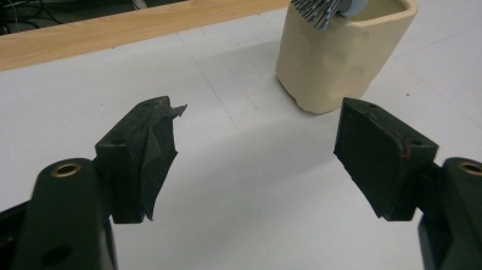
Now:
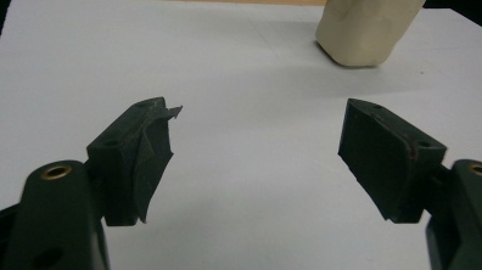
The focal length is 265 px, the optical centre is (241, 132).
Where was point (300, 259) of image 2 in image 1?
out of view
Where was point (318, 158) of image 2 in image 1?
out of view
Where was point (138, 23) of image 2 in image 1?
[52, 107]
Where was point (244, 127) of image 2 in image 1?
[190, 262]
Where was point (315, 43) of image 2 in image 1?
[277, 80]
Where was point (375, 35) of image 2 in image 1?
[345, 83]
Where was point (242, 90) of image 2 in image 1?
[187, 195]
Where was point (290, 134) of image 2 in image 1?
[248, 258]
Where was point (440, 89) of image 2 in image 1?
[428, 117]
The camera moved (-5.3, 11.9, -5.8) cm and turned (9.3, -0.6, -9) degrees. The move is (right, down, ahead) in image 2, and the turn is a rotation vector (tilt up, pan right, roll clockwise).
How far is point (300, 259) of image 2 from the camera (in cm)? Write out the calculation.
Match in image 1: out of view, so can't triangulate
Estimated depth ≈ 15.9 cm
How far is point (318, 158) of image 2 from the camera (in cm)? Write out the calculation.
Match in image 1: out of view, so can't triangulate
Estimated depth ≈ 21.8 cm
